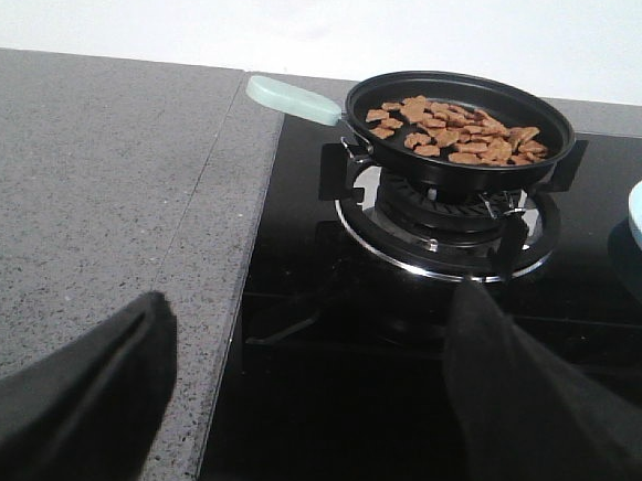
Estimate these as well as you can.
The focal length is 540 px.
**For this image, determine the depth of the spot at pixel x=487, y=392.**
Somewhere near 9.6 cm.

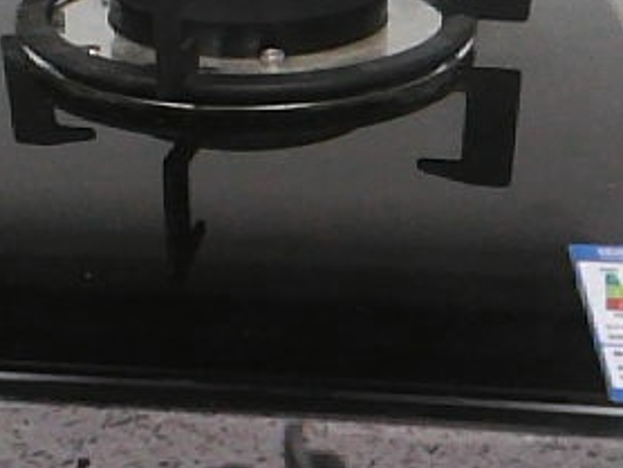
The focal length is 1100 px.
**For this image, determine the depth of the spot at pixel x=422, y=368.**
Somewhere near 23.7 cm.

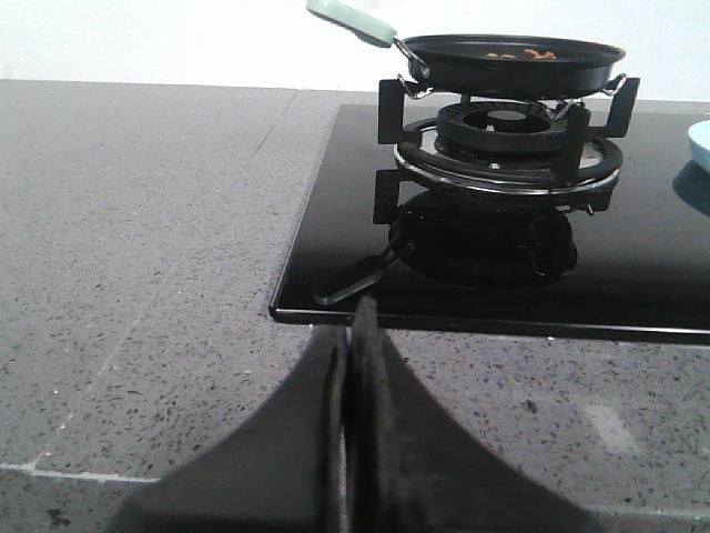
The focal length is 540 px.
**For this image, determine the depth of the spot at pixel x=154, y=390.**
Somewhere near 20.7 cm.

